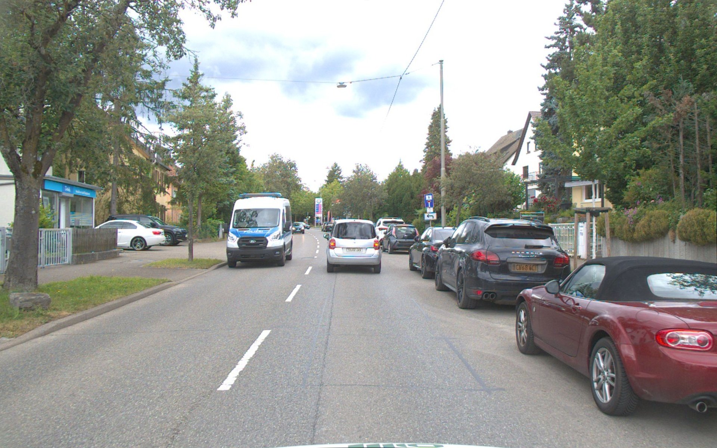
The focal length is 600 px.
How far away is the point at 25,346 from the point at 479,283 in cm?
698

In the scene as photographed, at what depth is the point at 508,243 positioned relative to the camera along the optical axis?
11058mm

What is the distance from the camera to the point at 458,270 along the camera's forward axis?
11.9 meters

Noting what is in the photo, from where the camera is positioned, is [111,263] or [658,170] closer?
[658,170]

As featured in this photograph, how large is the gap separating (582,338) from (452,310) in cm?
513

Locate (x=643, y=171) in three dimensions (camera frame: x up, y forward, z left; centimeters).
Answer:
(145, 1878, -870)

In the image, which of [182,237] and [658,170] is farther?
[182,237]

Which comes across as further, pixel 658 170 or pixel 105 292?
pixel 658 170

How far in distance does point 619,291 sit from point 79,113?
978 cm

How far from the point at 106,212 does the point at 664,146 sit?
125ft

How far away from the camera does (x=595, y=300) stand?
5530mm

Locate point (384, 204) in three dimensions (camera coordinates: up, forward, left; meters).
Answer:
(1.70, 67.55, -2.28)

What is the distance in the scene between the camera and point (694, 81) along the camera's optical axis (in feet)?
63.9

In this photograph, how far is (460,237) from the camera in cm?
1247

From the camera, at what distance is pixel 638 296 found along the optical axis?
4.87 m

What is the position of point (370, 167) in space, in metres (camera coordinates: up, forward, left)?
(6.50, 77.27, -0.78)

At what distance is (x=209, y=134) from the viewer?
20880mm

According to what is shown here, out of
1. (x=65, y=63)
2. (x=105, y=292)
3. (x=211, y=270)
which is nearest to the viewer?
(x=65, y=63)

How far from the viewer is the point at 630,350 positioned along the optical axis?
485cm

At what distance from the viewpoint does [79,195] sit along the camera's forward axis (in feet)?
107

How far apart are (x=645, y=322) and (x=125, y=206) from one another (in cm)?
4898

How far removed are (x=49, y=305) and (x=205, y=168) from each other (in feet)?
40.7

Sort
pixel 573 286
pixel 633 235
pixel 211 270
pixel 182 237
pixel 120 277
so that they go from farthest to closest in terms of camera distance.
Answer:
pixel 182 237
pixel 211 270
pixel 633 235
pixel 120 277
pixel 573 286
